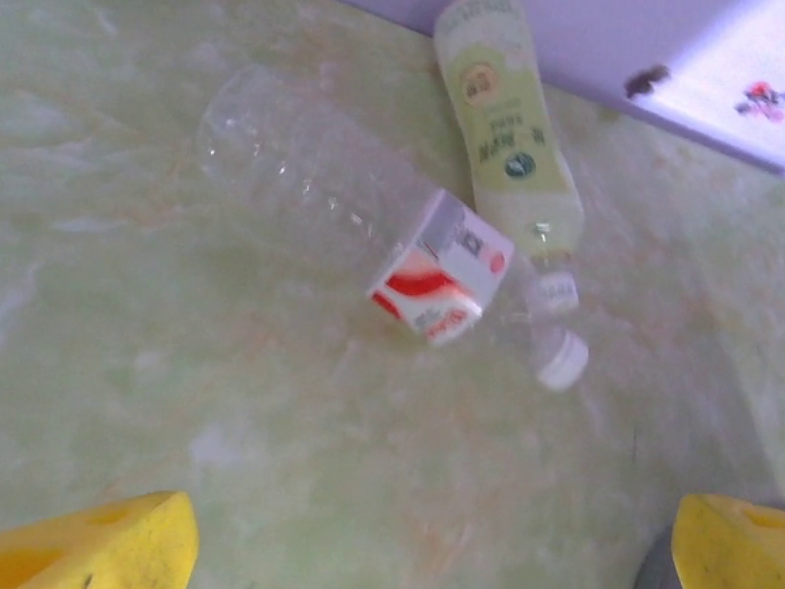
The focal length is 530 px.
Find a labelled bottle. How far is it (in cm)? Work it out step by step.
Pixel: (326, 192)
Endpoints: (208, 104), (568, 385)
Apparent size = sqrt((568 - 208)^2 + (385 - 104)^2) = 457 px
True size: about 22.8 cm
Distance from the camera = focal length * true size / apparent size = 530 * 22.8 / 457 = 26.4 cm
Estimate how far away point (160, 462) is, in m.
0.22
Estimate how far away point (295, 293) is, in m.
0.28
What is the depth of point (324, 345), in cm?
27.4
